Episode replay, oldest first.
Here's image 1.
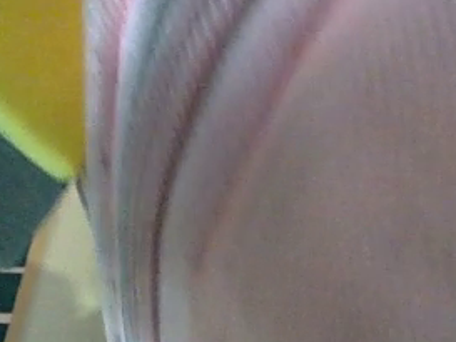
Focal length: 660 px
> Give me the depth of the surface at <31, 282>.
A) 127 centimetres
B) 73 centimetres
B) 73 centimetres
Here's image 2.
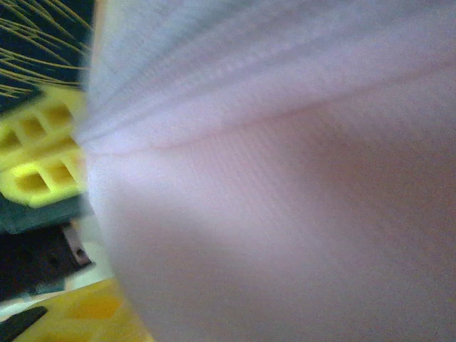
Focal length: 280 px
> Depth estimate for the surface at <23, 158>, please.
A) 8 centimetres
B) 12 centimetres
B) 12 centimetres
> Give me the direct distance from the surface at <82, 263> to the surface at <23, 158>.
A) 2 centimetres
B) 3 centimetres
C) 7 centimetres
C) 7 centimetres
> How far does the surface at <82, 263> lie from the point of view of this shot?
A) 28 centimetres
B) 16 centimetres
B) 16 centimetres
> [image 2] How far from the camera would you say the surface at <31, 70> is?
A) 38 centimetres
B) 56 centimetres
B) 56 centimetres
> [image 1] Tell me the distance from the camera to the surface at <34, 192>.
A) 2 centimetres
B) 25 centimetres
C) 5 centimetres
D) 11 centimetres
D) 11 centimetres
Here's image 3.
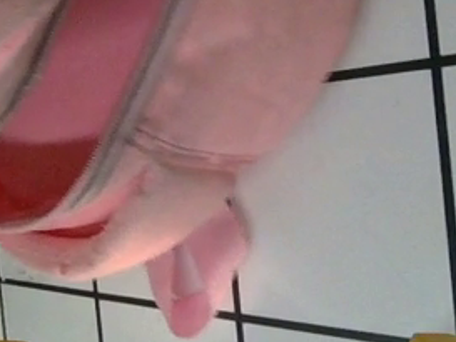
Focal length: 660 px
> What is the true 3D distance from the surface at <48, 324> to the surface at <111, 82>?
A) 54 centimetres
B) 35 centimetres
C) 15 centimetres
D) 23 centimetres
D) 23 centimetres
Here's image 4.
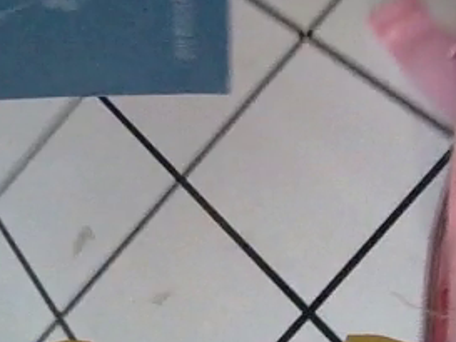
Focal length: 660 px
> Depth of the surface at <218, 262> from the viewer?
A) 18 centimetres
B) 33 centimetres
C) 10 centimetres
B) 33 centimetres
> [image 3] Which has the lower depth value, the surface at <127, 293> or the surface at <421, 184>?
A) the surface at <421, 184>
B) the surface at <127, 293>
A) the surface at <421, 184>
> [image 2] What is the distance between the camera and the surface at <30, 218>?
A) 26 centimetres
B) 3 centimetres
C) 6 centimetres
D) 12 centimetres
D) 12 centimetres
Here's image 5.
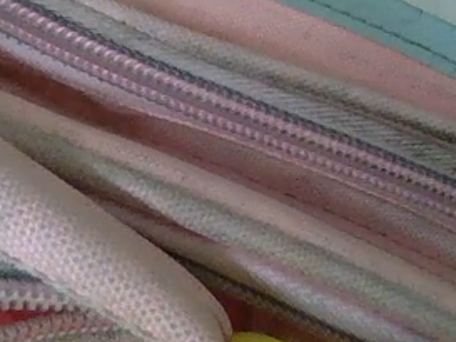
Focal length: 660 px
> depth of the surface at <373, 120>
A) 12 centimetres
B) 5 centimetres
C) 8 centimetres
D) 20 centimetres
A) 12 centimetres
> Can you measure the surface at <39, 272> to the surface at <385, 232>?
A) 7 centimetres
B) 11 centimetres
A) 7 centimetres
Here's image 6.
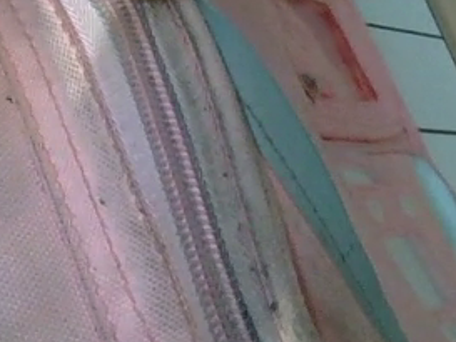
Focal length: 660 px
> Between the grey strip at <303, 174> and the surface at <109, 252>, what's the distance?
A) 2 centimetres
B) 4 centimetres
B) 4 centimetres
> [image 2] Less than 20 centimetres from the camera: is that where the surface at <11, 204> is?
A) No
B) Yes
B) Yes
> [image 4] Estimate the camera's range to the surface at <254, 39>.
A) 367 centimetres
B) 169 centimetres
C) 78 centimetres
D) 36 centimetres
D) 36 centimetres
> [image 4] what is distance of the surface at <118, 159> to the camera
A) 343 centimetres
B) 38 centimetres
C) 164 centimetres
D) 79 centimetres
B) 38 centimetres
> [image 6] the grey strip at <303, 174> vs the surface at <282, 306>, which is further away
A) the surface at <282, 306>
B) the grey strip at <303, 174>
B) the grey strip at <303, 174>
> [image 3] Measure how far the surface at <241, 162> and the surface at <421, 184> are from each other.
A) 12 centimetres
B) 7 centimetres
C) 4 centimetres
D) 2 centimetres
B) 7 centimetres
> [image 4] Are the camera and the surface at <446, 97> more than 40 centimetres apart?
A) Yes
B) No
B) No
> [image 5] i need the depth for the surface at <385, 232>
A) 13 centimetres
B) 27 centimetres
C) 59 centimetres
A) 13 centimetres
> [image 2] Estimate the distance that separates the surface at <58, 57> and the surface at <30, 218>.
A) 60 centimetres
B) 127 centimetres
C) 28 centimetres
A) 60 centimetres
